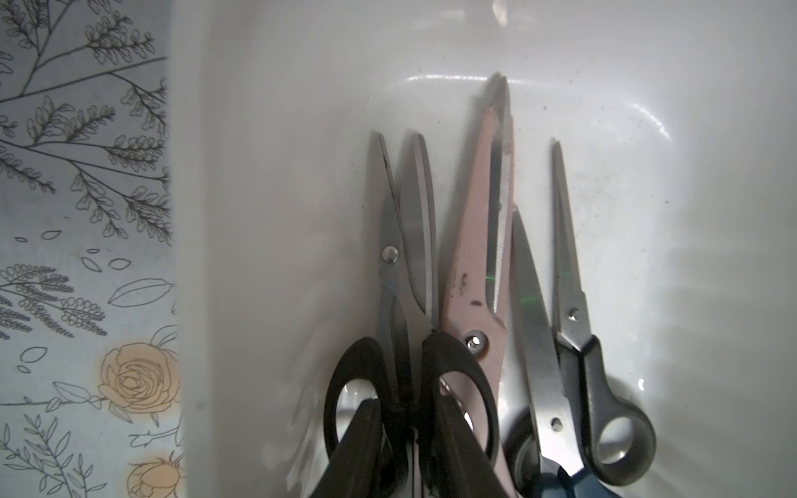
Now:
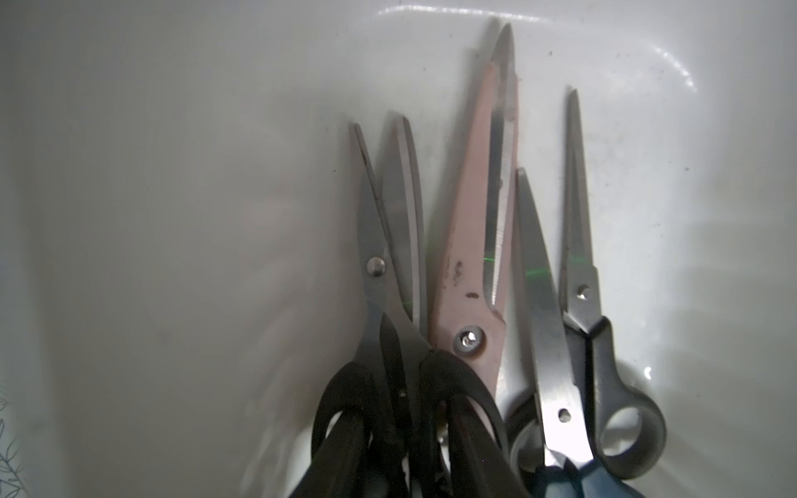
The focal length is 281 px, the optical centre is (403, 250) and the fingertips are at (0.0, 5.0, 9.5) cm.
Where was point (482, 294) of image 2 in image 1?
[484, 302]
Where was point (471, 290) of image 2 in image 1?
[475, 299]
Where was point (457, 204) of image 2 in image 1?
[462, 225]
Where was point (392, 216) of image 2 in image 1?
[410, 232]
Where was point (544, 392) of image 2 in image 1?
[538, 406]
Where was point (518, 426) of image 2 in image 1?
[519, 438]
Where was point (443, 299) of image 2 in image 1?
[451, 306]
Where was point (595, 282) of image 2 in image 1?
[584, 305]
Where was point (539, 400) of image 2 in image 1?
[534, 415]
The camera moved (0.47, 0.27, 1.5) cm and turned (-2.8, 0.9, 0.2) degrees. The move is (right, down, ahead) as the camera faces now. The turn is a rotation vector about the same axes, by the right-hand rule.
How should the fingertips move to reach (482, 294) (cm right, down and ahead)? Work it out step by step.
In image 1: (484, 302)
Lens distortion: small
Without the rotation = (484, 302) rotated by (2.8, -0.9, -0.2) degrees = (479, 287)
Parallax in y = 287 − 294 = -7 px, too small to triangulate
Depth ≈ 9.2 cm
Right of the camera = (x − centre x) × depth ÷ focal length = (482 − 403) × 9.2 ÷ 281 = 2.6 cm
Down from the camera = (y − centre y) × depth ÷ focal length = (294 − 250) × 9.2 ÷ 281 = 1.4 cm
From the fingertips = (right, down, depth) − fingertips = (2.6, 1.4, 9.2) − (0.0, 5.0, 9.5) = (2.6, -3.6, -0.3) cm
Between the fingers? no
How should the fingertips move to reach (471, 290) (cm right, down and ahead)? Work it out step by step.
In image 1: (475, 299)
Lens distortion: small
Without the rotation = (475, 299) rotated by (2.8, -0.9, -0.2) degrees = (470, 285)
Parallax in y = 285 − 290 = -5 px, too small to triangulate
Depth ≈ 9.1 cm
Right of the camera = (x − centre x) × depth ÷ focal length = (471 − 403) × 9.1 ÷ 281 = 2.2 cm
Down from the camera = (y − centre y) × depth ÷ focal length = (290 − 250) × 9.1 ÷ 281 = 1.3 cm
From the fingertips = (right, down, depth) − fingertips = (2.2, 1.3, 9.1) − (0.0, 5.0, 9.5) = (2.2, -3.7, -0.4) cm
Between the fingers? no
